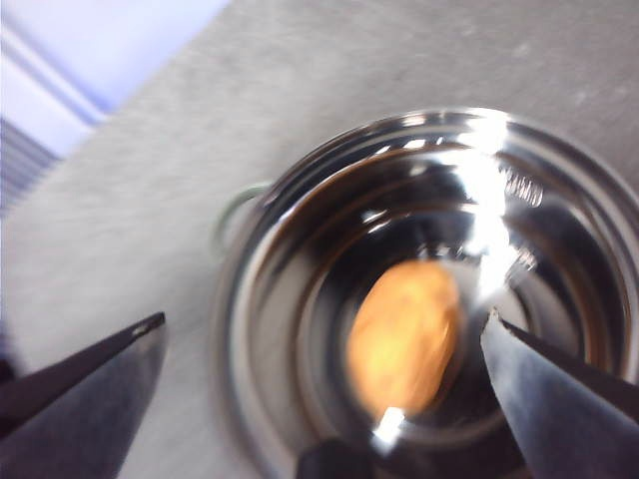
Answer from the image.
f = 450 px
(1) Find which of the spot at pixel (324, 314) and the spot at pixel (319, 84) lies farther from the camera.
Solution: The spot at pixel (319, 84).
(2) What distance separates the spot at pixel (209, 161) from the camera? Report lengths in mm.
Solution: About 523 mm.
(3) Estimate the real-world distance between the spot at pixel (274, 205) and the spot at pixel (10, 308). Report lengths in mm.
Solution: About 425 mm.
